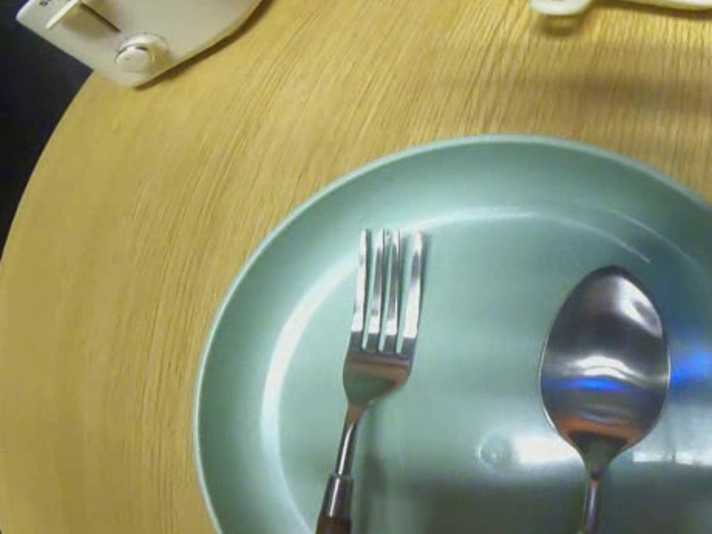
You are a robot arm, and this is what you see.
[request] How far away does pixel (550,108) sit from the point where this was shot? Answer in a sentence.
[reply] Looking through the camera, pixel (550,108) is about 19.4 centimeters away.
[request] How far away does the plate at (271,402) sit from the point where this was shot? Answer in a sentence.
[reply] Looking through the camera, the plate at (271,402) is about 19.4 centimeters away.
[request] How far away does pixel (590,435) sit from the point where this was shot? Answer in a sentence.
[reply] Looking through the camera, pixel (590,435) is about 13.2 centimeters away.
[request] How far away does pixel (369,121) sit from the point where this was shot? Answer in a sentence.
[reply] Looking through the camera, pixel (369,121) is about 23.3 centimeters away.
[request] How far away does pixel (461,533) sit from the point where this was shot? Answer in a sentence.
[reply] Looking through the camera, pixel (461,533) is about 15.2 centimeters away.
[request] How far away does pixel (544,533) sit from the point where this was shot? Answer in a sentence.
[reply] Looking through the camera, pixel (544,533) is about 13.8 centimeters away.
